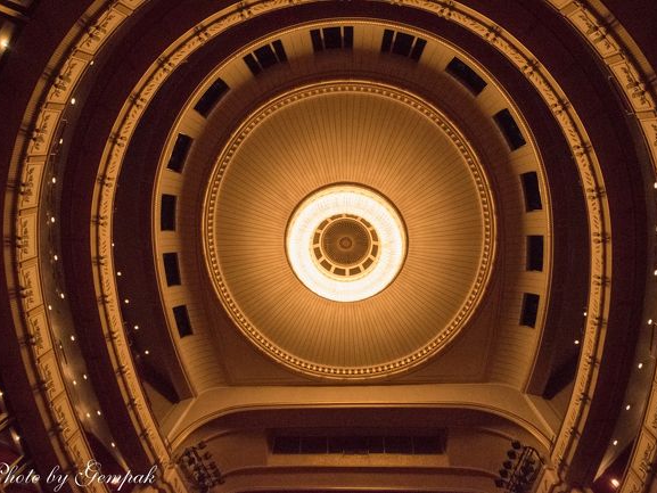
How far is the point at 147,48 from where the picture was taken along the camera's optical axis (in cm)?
852

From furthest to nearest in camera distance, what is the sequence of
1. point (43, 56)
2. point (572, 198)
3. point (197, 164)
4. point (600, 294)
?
point (197, 164), point (572, 198), point (600, 294), point (43, 56)

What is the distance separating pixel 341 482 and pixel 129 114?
1066cm

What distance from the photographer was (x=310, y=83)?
35.3 ft

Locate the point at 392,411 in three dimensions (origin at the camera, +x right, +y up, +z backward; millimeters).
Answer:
(1697, -4368, -11022)

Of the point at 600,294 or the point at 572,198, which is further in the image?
the point at 572,198

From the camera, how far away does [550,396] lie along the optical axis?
34.7 ft

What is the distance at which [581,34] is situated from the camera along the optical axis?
266 inches

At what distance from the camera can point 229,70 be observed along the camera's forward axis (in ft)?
34.4

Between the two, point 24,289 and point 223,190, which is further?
point 223,190

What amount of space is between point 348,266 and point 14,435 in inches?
318

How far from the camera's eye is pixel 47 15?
6.44 m

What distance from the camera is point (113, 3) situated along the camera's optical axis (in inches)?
275

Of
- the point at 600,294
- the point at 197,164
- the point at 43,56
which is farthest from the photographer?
the point at 197,164

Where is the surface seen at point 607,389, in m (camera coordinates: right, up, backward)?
(5.55, -2.85, -8.14)

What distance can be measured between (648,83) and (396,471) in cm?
1060

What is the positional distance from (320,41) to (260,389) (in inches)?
375

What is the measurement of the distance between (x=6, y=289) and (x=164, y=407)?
5.79 m

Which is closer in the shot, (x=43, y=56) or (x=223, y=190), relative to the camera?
(x=43, y=56)

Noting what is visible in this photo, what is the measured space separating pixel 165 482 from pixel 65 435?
2.68 m

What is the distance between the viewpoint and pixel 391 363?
12306 mm

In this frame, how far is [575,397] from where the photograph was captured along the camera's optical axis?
8.52 metres

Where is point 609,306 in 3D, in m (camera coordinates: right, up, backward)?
(5.50, -1.18, -8.01)
